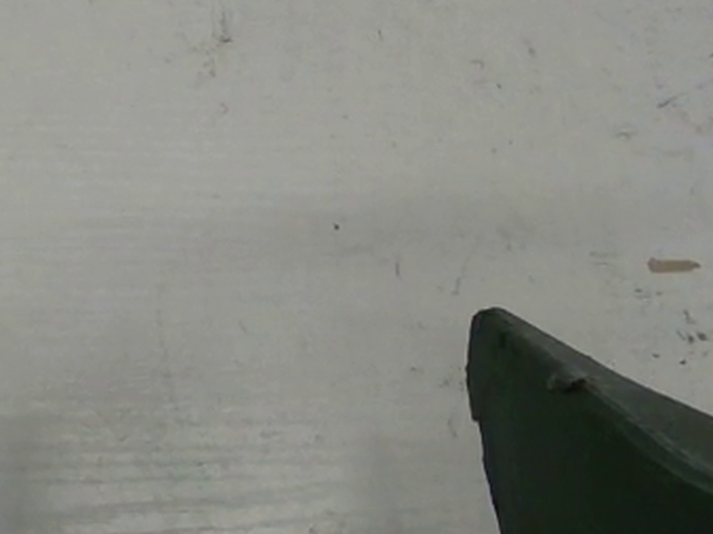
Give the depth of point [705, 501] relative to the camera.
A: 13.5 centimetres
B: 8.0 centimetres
B: 8.0 centimetres

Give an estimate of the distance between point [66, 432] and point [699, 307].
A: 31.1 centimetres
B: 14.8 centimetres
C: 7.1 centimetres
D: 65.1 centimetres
B: 14.8 centimetres

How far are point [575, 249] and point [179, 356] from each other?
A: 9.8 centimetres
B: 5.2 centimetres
A: 9.8 centimetres

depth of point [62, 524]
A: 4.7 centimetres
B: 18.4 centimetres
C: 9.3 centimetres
B: 18.4 centimetres

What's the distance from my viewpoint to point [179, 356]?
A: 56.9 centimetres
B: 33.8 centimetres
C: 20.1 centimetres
C: 20.1 centimetres

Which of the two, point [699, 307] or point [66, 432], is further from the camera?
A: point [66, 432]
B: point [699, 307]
B: point [699, 307]

